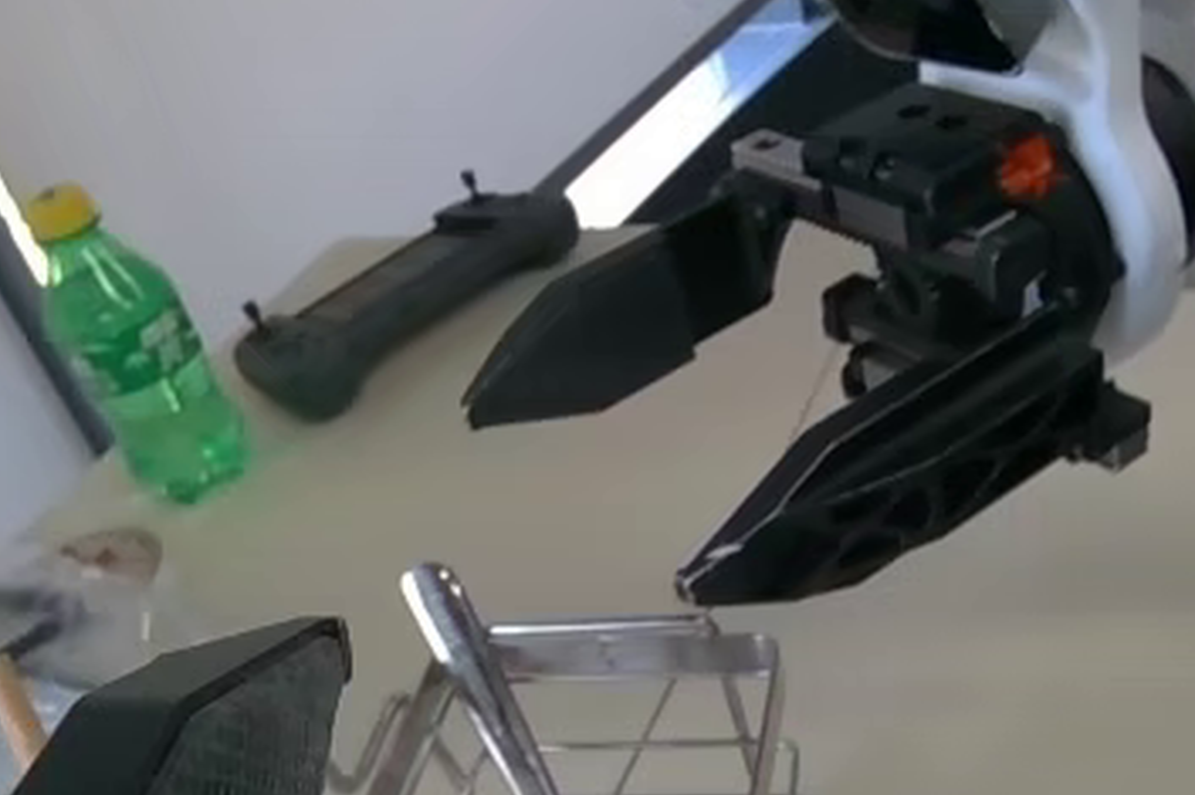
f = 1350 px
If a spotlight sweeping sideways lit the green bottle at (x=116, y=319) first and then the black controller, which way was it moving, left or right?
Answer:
right
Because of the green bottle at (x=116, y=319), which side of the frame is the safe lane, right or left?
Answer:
right
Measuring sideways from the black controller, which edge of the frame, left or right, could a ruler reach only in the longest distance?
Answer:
right
